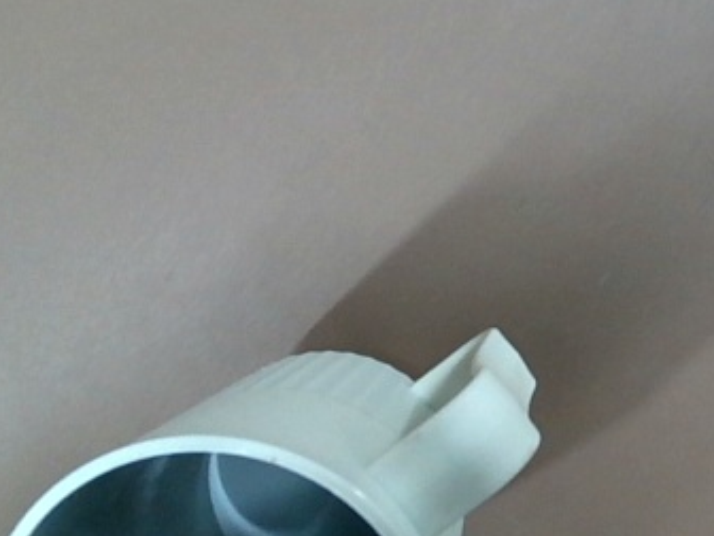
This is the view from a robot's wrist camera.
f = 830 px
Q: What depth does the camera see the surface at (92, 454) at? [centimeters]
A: 28.5 cm.
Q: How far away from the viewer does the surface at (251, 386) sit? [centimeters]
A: 18.2 cm.
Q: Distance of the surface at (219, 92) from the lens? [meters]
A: 0.256 m.
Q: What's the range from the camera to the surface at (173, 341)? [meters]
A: 0.271 m.
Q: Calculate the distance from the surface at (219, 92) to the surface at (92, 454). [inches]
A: 5.0 in.
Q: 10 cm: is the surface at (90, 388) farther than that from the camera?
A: Yes.
